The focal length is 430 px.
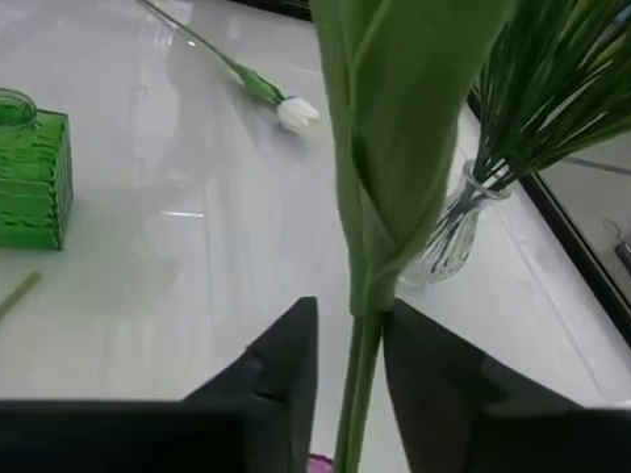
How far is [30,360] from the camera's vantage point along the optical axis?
0.223 metres

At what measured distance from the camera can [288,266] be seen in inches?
12.82

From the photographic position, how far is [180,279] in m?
0.286

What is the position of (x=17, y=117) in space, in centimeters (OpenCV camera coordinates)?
(-15.3, -6.1, 21.6)

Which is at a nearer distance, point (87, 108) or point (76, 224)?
point (76, 224)

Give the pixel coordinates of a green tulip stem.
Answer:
[352, 386]

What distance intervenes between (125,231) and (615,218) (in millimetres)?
2744

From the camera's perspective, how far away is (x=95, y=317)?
0.819 feet

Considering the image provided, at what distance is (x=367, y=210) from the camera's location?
0.292 feet

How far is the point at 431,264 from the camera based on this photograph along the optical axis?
0.334 meters

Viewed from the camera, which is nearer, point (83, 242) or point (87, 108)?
point (83, 242)

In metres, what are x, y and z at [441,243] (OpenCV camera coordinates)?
(0.094, 0.005, 0.320)

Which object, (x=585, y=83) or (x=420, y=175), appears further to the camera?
(x=585, y=83)

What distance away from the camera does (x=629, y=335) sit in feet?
1.345

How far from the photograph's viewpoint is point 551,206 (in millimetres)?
499

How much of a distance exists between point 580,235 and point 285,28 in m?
0.452

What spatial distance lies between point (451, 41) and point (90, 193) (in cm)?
29.6

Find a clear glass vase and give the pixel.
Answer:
(456,235)

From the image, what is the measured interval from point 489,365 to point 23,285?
26.5 centimetres
